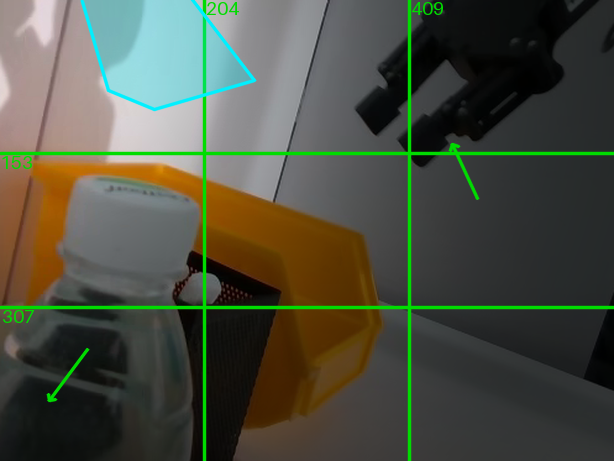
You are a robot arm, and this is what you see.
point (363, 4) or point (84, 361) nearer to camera point (84, 361)
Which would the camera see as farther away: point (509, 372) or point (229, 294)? point (509, 372)
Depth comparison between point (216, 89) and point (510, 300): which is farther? point (510, 300)
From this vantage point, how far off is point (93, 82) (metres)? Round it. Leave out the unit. 0.55
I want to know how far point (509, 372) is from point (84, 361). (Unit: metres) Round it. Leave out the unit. 0.60
